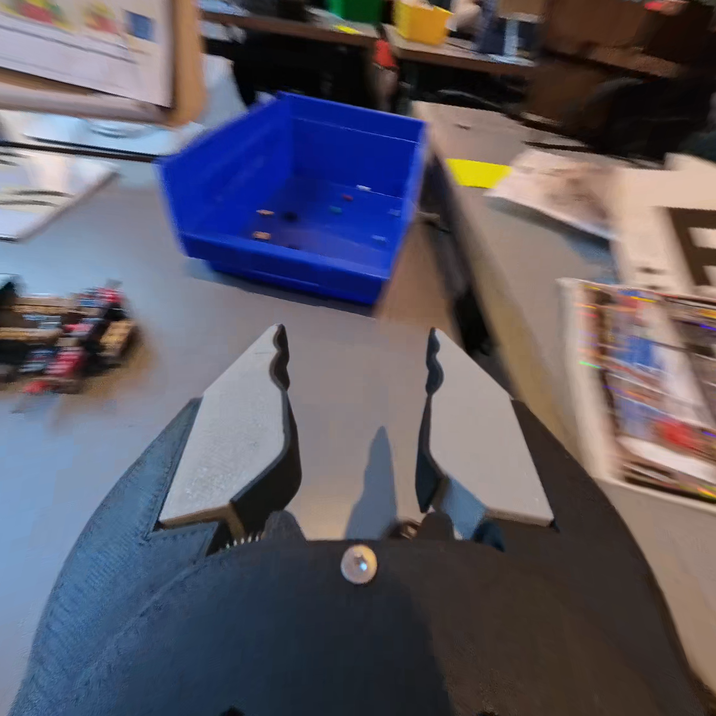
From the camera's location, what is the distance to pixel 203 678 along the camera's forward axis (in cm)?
3.9

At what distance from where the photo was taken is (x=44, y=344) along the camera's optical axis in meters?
0.215

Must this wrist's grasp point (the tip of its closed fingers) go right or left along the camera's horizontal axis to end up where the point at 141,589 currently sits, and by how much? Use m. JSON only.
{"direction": "left", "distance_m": 0.035}

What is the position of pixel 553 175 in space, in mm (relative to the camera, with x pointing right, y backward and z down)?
(207, -318, -194)

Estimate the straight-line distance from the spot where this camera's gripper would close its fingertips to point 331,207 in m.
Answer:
0.350

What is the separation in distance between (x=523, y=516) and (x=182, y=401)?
24.0cm

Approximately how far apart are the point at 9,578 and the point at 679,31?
1.024 metres

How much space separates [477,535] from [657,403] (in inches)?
7.45

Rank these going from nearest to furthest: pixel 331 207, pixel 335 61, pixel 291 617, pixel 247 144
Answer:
pixel 291 617 → pixel 247 144 → pixel 331 207 → pixel 335 61

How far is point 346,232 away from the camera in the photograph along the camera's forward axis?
0.400 m

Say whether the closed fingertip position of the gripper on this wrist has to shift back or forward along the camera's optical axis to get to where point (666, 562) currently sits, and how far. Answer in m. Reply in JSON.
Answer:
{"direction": "back", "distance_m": 0.026}

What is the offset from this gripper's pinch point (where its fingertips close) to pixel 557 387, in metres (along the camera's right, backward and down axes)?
(0.118, -0.025, 0.032)

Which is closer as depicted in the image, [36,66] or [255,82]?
[36,66]

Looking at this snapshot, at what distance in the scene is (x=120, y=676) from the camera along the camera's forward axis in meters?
0.039

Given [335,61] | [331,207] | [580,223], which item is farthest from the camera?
[335,61]

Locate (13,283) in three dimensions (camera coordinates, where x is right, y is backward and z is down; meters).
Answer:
(-0.256, -0.223, -0.055)

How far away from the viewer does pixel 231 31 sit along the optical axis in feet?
4.550

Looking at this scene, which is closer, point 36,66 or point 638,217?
point 638,217

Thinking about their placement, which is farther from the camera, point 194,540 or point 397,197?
point 397,197

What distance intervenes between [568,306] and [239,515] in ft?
0.842

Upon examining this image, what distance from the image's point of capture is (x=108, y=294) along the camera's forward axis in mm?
251

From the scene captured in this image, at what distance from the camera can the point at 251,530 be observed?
2.63 inches

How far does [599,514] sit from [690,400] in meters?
0.194

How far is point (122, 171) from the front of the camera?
0.435 m

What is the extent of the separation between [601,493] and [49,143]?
75.1 cm

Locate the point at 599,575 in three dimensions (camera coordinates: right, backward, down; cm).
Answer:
(4.2, -5.2, 3.8)

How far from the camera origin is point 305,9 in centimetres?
122.7
